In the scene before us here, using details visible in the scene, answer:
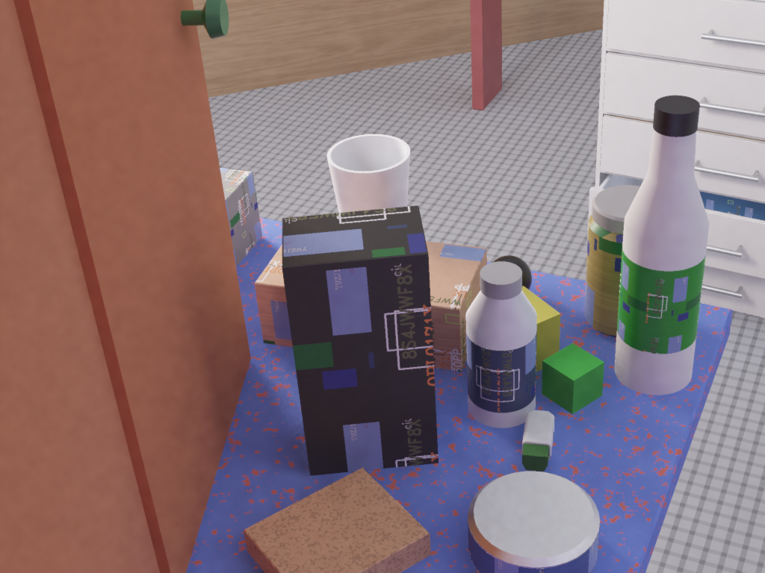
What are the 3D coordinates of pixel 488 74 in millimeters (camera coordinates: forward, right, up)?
(3349, 317, 633)

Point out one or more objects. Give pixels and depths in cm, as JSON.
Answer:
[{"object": "plug", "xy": [537, 440], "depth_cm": 80.9}, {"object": "bottle", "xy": [663, 259], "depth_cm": 79.9}]

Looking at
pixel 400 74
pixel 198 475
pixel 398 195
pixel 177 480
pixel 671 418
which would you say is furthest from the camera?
pixel 400 74

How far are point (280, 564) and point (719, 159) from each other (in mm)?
1778

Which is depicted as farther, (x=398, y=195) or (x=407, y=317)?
(x=398, y=195)

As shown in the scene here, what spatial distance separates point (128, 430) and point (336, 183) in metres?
0.40

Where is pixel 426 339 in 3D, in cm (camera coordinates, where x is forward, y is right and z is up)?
(75.6, 2.9, -3.6)

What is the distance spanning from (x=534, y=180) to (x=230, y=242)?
221.3 centimetres

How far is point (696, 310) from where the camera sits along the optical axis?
0.84 m

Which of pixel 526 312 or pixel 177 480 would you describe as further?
pixel 526 312

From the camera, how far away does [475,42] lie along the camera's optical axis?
3257mm

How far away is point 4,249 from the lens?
0.45 m

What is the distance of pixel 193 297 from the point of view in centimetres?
76.3

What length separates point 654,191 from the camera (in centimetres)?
78.7

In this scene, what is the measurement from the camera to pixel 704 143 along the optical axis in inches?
89.46

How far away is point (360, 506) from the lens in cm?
75.9

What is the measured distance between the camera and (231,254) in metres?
0.87

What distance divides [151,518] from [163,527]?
16mm
